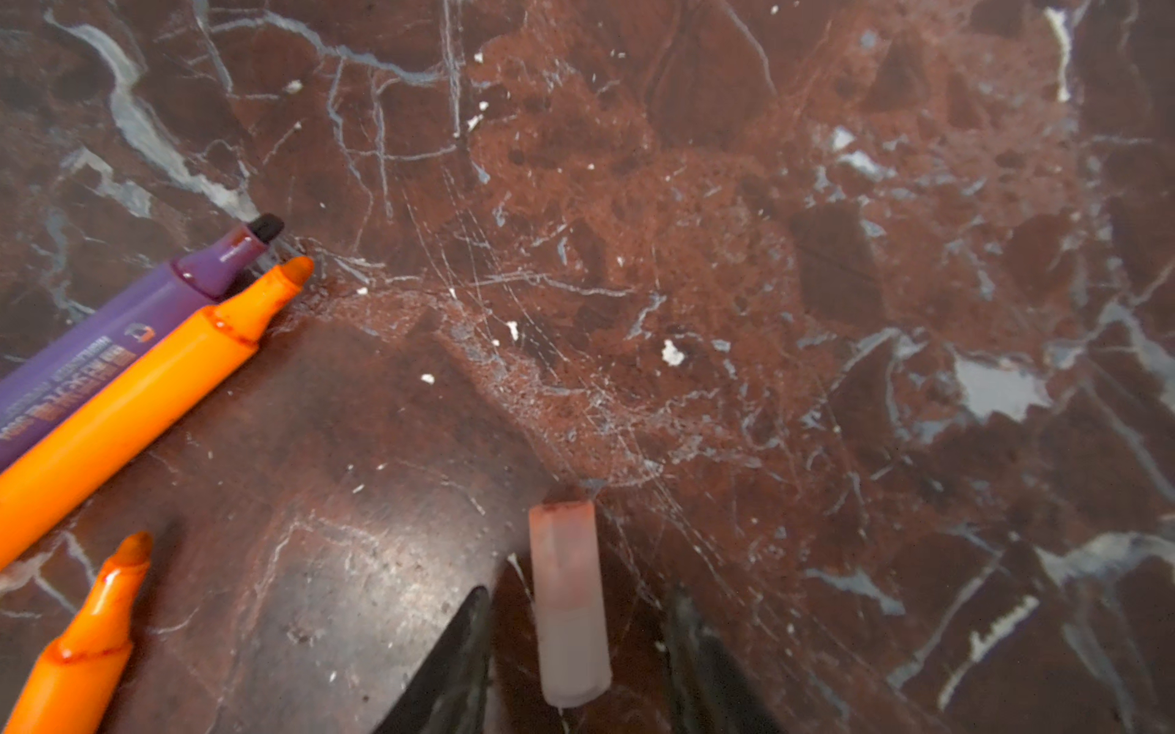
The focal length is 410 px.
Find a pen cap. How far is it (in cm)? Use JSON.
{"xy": [565, 546], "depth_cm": 9.3}
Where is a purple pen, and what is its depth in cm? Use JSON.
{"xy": [83, 360], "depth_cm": 10.4}
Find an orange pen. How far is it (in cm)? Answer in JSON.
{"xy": [165, 370], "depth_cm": 10.3}
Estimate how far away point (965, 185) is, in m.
0.11
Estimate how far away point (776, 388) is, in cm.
10.4
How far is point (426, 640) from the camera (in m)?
0.10
